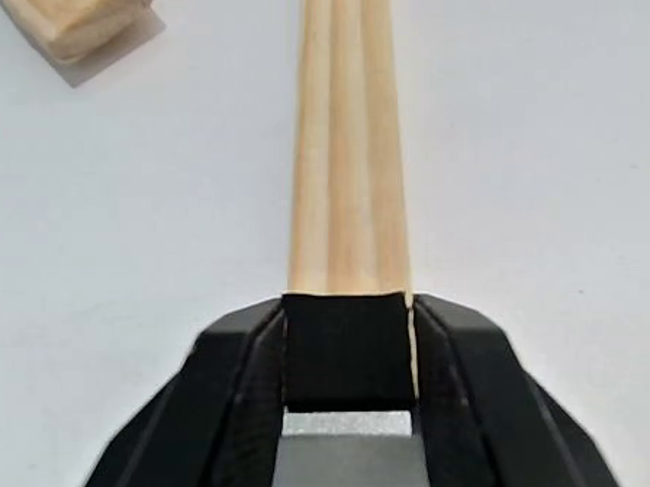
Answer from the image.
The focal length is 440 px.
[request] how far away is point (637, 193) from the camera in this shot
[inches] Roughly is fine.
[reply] 5 in.
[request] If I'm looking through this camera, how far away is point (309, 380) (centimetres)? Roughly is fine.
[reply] 9 cm.
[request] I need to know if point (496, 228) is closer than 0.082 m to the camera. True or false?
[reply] False.
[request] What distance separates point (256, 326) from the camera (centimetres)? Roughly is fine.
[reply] 8 cm.
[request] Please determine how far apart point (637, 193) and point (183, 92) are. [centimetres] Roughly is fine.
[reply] 13 cm.
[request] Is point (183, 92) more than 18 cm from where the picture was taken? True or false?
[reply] False.
